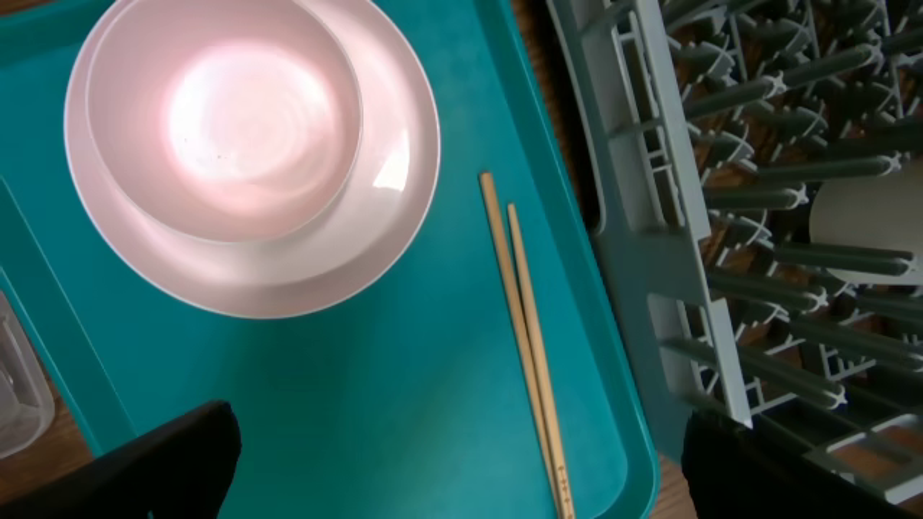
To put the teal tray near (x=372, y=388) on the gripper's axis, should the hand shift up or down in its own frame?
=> Down.
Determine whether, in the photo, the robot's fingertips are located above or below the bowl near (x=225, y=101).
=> Below.
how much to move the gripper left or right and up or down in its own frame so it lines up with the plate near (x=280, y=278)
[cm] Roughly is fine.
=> 10 centimeters left, 5 centimeters down.
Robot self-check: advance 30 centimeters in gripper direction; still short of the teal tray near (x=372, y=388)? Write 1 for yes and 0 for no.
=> 0
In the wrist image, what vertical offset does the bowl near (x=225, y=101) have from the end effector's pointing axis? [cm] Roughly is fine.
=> 4 centimeters up.
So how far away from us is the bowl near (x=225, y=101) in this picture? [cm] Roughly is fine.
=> 25 centimeters.
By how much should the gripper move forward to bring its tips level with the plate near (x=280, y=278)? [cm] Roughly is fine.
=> 16 centimeters.
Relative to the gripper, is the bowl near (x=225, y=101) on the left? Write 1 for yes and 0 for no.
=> 1
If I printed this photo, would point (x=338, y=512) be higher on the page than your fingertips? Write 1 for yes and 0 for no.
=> 0.
